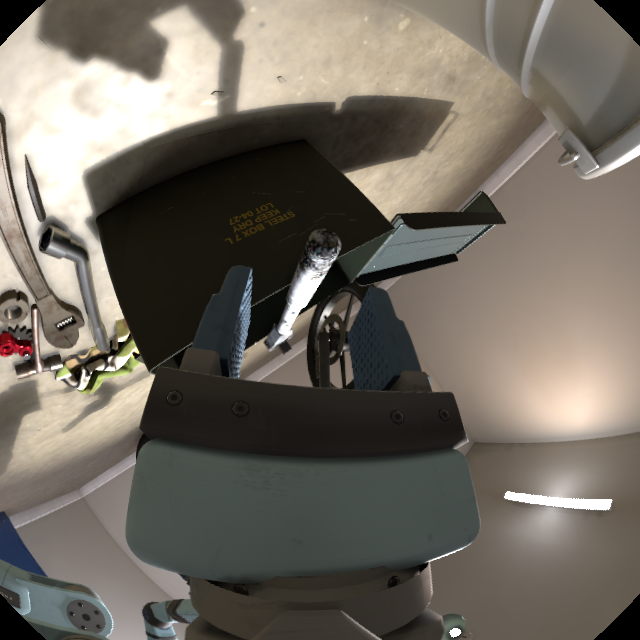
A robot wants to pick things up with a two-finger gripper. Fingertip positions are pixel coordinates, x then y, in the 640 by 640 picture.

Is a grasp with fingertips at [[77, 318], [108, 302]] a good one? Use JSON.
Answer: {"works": false, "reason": "blocked"}

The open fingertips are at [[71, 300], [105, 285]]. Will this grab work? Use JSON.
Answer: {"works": true}

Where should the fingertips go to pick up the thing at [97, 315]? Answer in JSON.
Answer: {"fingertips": [[75, 300], [102, 288]]}

